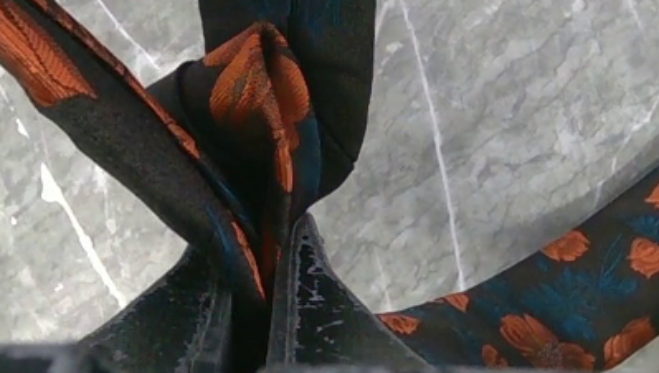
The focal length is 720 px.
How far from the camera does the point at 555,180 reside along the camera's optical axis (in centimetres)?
39.3

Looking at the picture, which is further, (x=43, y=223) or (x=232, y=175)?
(x=43, y=223)

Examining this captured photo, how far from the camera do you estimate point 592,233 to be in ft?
1.241

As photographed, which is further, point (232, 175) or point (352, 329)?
point (232, 175)

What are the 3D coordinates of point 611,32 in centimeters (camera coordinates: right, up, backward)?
(15.7, 8.6, -39.6)

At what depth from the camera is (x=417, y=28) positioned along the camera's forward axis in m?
0.394

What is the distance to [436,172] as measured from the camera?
0.391 metres

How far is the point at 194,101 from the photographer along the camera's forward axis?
11.6 centimetres

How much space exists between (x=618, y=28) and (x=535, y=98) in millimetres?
61

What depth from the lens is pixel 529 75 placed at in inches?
15.52

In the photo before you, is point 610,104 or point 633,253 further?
point 610,104

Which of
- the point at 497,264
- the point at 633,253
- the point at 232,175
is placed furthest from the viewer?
the point at 497,264

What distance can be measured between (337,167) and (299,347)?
0.055 m

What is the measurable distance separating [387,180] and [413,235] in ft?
0.107

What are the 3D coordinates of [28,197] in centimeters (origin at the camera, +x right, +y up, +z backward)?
(-16.5, -0.6, -38.5)

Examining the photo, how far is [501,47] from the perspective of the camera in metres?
0.395

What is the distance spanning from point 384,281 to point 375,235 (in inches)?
0.98

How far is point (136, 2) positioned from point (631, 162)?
287mm

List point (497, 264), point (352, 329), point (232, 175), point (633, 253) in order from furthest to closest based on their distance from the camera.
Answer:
1. point (497, 264)
2. point (633, 253)
3. point (232, 175)
4. point (352, 329)

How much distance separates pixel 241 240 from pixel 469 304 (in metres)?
0.283

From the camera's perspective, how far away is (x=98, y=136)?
98 millimetres

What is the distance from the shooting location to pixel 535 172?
1.288 ft

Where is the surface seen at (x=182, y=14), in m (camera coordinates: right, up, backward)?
(-0.082, 0.097, -0.390)
